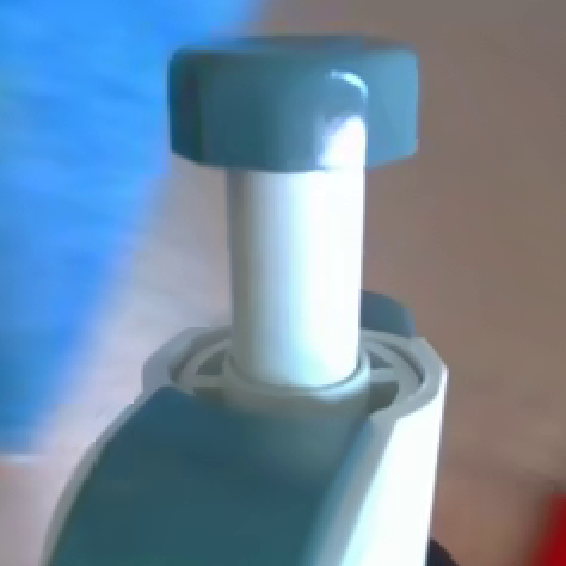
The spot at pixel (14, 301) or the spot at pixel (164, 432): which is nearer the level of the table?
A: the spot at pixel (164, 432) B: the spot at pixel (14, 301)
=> B
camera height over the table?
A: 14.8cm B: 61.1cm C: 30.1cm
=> C
